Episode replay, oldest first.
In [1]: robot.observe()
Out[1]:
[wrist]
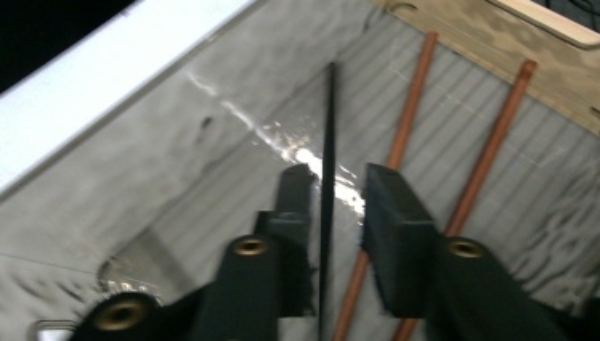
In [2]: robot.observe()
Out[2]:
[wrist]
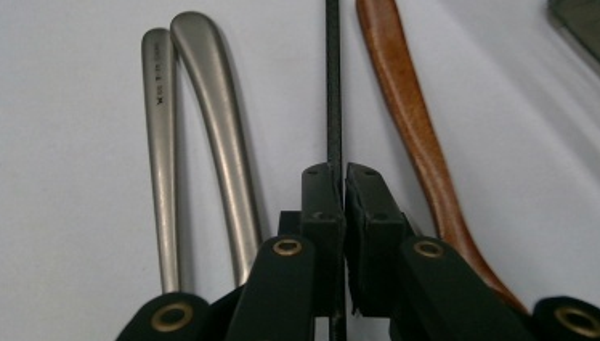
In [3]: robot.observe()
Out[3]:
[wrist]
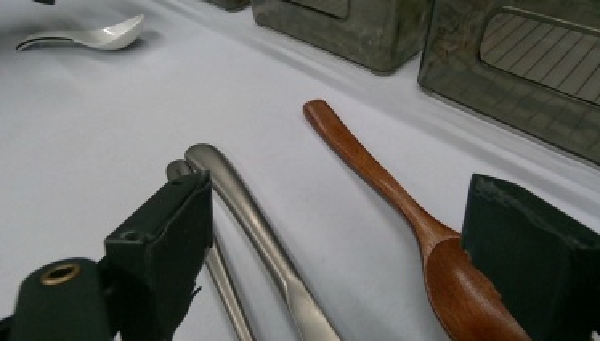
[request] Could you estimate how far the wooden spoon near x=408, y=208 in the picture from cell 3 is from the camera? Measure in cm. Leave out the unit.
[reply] 15.7
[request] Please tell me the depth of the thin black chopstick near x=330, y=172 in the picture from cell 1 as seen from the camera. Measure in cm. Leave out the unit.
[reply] 19.1
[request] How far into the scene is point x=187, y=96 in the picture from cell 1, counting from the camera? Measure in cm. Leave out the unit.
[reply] 15.2
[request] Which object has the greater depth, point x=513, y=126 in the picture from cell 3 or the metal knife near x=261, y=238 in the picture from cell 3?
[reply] point x=513, y=126 in the picture from cell 3
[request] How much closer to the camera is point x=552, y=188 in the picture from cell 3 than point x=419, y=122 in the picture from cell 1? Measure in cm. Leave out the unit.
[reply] 3.2
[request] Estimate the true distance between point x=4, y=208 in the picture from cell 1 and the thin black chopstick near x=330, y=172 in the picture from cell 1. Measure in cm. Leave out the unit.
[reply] 13.8
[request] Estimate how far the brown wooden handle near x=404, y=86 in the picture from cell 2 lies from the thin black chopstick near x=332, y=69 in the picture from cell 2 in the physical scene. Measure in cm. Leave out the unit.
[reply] 2.8
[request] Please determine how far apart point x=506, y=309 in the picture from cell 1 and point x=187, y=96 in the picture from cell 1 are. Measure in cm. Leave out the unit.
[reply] 13.9
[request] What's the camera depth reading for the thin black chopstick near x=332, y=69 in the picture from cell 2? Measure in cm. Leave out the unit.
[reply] 13.3
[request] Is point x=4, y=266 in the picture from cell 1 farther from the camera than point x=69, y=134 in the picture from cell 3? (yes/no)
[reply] No
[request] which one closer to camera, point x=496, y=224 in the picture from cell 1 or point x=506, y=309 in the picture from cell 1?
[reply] point x=506, y=309 in the picture from cell 1
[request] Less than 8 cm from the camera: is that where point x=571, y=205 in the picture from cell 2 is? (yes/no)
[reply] No
